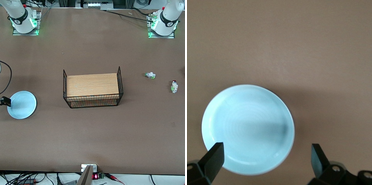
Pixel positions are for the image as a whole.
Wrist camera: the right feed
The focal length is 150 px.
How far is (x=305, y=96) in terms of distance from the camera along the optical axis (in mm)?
301

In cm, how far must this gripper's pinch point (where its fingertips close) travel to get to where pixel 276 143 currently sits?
15.2

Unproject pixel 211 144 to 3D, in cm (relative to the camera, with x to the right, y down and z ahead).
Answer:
(-14.0, 10.7, 30.6)

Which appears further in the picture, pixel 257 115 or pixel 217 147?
pixel 257 115

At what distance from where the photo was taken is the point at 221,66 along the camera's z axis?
30.0cm

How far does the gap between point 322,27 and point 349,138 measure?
0.751 ft

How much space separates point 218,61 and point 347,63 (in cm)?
25.6

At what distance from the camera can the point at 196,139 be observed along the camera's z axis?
319 mm

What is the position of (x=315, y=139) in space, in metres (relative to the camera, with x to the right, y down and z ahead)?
(0.074, 0.098, 0.309)

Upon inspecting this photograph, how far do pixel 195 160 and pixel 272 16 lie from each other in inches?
13.60

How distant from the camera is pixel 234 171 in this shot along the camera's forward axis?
308 millimetres

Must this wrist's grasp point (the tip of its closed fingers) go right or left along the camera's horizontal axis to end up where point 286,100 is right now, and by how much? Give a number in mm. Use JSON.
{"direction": "right", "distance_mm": 25}

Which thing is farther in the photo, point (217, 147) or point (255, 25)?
point (255, 25)

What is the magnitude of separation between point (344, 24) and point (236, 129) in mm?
296

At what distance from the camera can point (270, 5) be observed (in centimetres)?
28.4

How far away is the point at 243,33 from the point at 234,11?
0.145 feet

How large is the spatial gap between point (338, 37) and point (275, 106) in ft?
0.593

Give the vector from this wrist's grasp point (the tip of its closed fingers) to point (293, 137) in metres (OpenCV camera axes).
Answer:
(0.040, 0.031, 0.136)

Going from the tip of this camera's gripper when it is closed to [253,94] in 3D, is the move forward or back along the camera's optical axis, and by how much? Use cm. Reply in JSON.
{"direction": "forward", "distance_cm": 13.4}

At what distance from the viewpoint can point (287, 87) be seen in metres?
0.300

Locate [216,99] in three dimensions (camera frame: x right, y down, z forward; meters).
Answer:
(-0.126, 0.014, 0.296)

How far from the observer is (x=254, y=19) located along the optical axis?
0.288m

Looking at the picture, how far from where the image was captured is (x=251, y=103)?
0.301 meters

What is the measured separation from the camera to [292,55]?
292mm

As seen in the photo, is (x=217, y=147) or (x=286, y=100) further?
(x=286, y=100)
